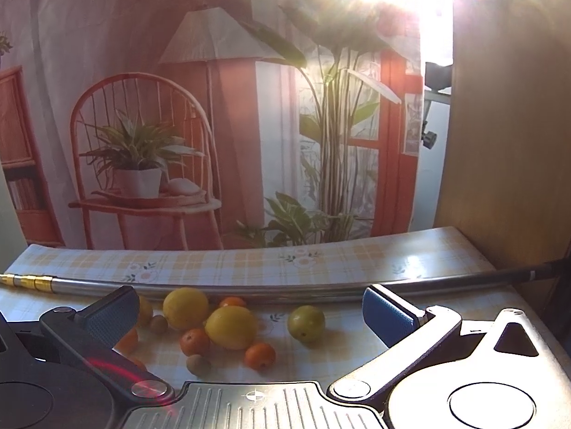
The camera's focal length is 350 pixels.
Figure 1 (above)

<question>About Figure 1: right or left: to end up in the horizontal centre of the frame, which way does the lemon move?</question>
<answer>right</answer>
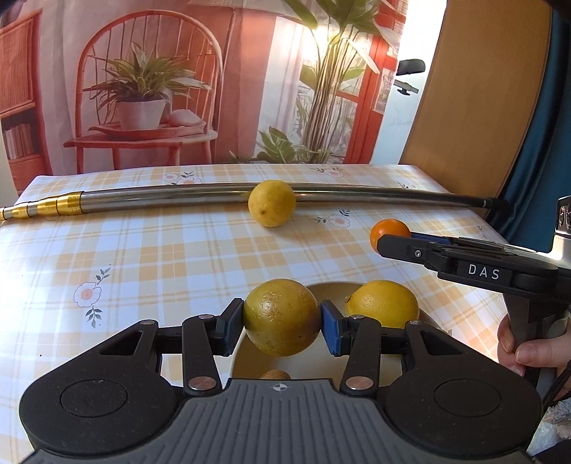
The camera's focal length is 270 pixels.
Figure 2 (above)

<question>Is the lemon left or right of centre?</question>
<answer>right</answer>
